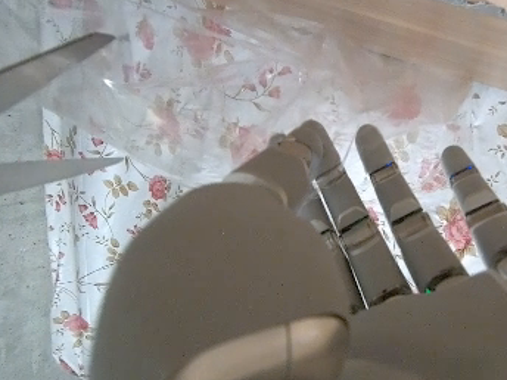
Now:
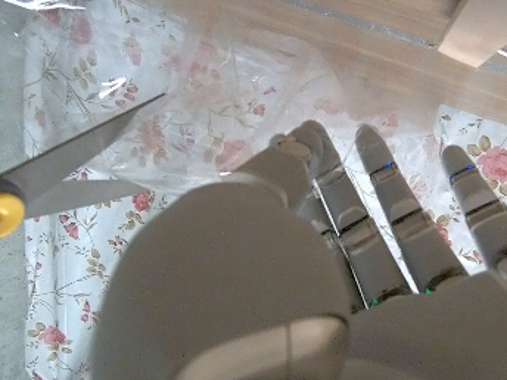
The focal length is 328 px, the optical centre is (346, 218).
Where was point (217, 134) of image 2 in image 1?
[232, 119]
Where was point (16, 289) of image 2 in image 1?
[42, 277]
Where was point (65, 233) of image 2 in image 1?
[85, 223]
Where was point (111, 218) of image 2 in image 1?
[129, 208]
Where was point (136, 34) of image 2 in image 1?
[148, 17]
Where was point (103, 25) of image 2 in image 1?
[116, 9]
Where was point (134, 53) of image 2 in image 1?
[147, 37]
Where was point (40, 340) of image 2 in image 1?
[65, 328]
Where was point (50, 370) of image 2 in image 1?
[76, 356]
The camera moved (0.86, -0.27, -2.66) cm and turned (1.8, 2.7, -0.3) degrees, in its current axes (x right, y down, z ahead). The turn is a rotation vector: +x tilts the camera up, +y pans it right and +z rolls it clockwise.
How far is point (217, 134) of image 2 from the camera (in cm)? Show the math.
Match in image 1: (232, 119)
Lens distortion: small, but non-square pixels can throw off triangulation
Depth ≈ 62.4 cm
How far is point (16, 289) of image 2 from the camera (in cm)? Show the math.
Match in image 1: (42, 277)
Lens distortion: small, but non-square pixels can throw off triangulation
Depth ≈ 91.2 cm
